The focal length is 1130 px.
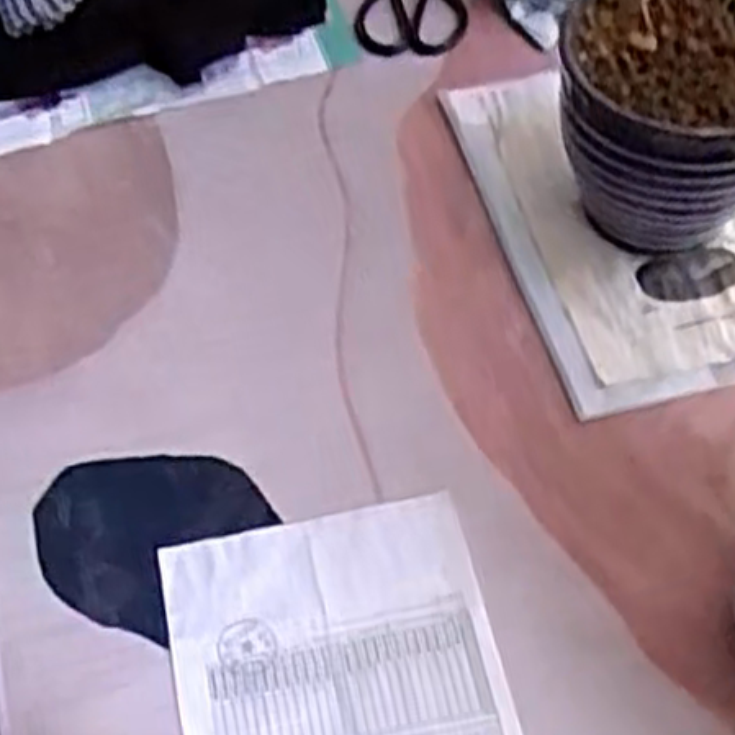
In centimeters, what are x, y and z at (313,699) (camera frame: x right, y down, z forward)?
(-3.5, 21.3, 70.2)

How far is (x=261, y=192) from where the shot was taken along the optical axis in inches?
37.82

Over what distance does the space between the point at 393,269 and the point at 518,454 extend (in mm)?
189

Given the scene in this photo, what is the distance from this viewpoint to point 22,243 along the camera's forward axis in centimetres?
94.6

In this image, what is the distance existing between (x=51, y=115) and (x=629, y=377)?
21.59 inches

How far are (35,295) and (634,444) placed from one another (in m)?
0.49

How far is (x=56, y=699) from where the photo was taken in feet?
2.32

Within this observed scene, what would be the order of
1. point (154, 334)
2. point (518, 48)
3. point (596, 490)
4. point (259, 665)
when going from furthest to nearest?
point (518, 48), point (154, 334), point (596, 490), point (259, 665)

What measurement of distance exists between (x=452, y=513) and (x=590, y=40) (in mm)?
341

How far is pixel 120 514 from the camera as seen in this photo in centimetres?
78.4

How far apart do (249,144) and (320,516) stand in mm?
363

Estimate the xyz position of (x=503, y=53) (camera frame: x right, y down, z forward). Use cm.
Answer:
(11.9, -27.5, 105.1)

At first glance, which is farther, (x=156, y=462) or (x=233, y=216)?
(x=233, y=216)

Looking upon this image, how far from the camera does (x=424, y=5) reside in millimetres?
1087

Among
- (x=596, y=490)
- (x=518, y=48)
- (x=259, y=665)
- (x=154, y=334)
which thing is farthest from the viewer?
(x=518, y=48)

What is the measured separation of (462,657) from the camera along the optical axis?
714mm

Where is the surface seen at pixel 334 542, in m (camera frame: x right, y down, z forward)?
(-0.023, 0.122, 0.773)

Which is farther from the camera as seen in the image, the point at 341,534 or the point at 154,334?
the point at 154,334

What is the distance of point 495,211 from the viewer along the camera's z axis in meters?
0.94

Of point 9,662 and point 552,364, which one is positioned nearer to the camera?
point 9,662

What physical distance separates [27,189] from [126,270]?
0.420 ft

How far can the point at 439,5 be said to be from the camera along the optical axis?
108.8 centimetres

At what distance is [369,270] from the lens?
90.2 centimetres
